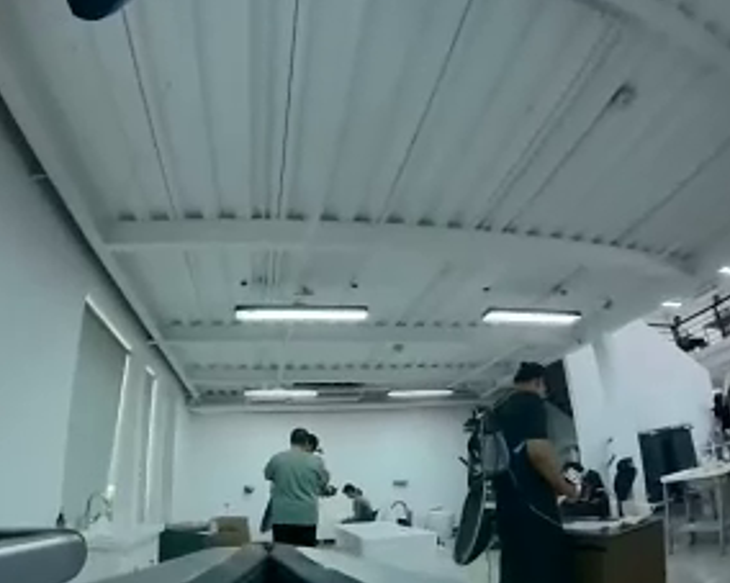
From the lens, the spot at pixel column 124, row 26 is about 133 centimeters away.
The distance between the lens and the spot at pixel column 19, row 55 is 119 centimeters.
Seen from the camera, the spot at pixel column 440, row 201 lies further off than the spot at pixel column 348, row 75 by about 90 centimeters.
